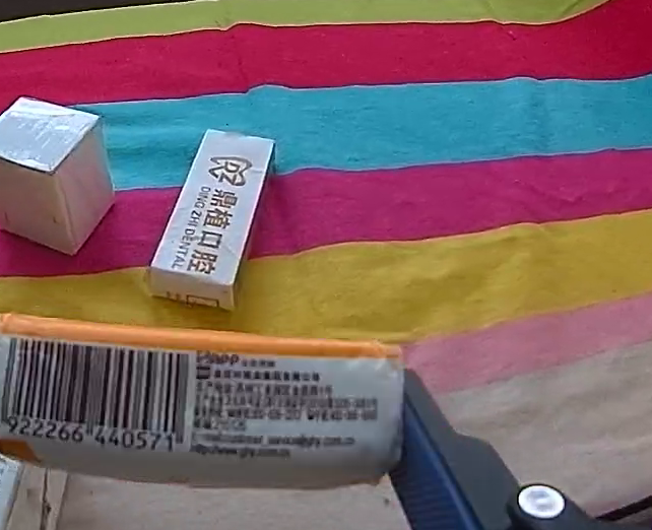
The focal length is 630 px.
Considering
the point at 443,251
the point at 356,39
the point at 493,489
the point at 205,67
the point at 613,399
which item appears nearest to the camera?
the point at 493,489

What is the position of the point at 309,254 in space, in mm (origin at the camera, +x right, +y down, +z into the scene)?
(-6, -4, 239)

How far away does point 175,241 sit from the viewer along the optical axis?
215 mm

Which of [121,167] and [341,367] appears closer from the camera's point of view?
[341,367]

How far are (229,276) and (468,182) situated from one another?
0.126 meters

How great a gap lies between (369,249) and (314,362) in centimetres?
14.6

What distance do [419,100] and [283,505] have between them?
215 millimetres

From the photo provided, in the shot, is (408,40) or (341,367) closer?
(341,367)

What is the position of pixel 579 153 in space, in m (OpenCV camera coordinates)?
(0.133, -0.053, 0.301)

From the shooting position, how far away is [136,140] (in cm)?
27.0

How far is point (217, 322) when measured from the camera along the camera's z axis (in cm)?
21.5

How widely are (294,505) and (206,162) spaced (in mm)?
135

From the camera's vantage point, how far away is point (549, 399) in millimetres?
210

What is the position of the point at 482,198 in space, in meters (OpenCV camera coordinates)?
(0.070, -0.028, 0.271)

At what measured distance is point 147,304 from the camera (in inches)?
8.50

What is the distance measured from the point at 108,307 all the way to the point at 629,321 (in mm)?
204

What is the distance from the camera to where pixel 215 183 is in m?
0.236

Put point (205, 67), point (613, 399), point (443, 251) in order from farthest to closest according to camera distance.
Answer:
point (205, 67) → point (443, 251) → point (613, 399)

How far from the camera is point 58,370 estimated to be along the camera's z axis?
0.090 m

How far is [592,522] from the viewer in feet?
0.246

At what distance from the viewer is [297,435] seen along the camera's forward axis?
95 millimetres

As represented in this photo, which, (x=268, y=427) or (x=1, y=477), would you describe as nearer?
(x=268, y=427)
